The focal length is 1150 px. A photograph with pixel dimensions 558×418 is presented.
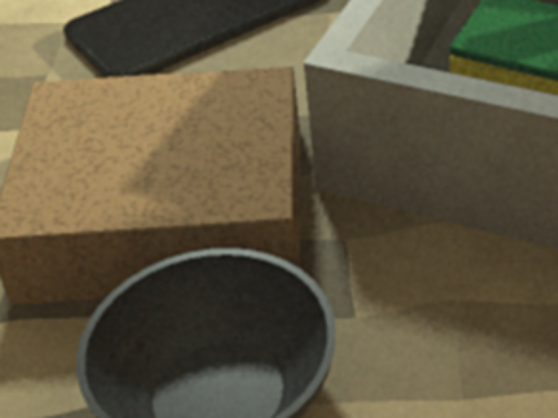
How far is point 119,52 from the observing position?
24.90 inches

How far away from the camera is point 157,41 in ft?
2.091

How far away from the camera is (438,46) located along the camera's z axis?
0.620 m

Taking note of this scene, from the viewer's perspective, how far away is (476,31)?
56.7 centimetres

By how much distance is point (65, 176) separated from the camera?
513mm

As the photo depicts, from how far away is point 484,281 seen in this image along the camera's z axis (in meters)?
0.497

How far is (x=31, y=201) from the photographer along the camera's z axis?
19.81 inches

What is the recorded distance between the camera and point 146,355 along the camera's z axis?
18.70 inches

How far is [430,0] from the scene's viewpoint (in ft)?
1.964
